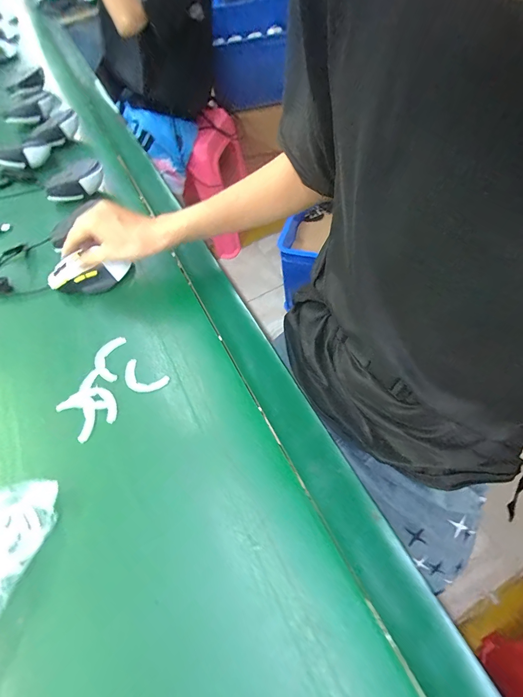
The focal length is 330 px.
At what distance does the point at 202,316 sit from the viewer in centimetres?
47.5

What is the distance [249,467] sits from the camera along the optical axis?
36.9cm

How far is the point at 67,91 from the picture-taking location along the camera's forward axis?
883 mm

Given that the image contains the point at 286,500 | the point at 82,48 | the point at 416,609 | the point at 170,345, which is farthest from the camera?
the point at 82,48

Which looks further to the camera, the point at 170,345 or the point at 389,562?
the point at 170,345

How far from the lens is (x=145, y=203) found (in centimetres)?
63.2

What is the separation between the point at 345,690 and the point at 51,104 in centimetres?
118.7

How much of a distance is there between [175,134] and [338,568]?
4.218ft

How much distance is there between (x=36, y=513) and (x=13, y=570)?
0.183 ft

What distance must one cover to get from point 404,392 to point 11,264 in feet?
2.08

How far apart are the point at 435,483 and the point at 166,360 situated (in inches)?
13.75

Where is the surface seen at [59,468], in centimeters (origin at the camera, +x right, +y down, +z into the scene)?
(-22.9, 13.6, 37.7)

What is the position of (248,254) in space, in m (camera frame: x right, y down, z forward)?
(-0.057, -0.418, 1.476)

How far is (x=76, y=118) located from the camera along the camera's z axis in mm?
726

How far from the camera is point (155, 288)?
0.52 meters

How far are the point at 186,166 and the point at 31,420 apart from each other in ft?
3.56

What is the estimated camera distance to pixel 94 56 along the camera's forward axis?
1.13 m

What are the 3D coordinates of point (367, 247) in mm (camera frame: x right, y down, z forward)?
(84, -80, 263)

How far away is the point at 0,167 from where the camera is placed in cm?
68.4

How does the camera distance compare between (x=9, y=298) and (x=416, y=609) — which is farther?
(x=9, y=298)

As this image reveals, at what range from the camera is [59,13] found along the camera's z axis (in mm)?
1290

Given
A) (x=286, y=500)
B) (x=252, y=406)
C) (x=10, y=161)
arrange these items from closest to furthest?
(x=286, y=500) < (x=252, y=406) < (x=10, y=161)

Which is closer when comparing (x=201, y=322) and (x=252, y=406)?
(x=252, y=406)
